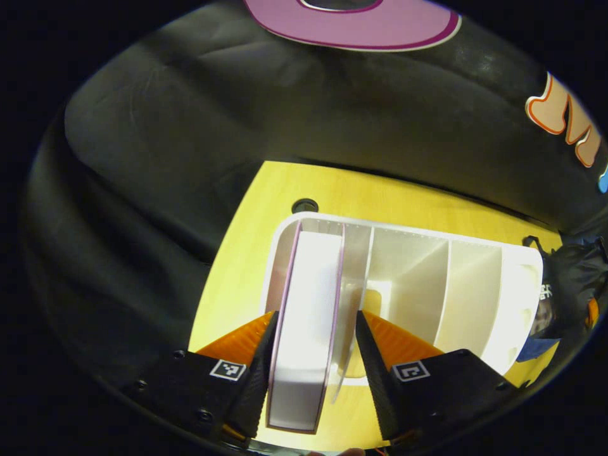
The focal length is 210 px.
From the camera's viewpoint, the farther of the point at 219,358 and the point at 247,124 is the point at 247,124.
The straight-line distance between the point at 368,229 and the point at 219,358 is 159 mm.
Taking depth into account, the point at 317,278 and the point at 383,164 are 325 mm apart.
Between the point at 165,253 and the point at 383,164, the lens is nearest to the point at 383,164.
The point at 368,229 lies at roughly 174 mm from the camera.
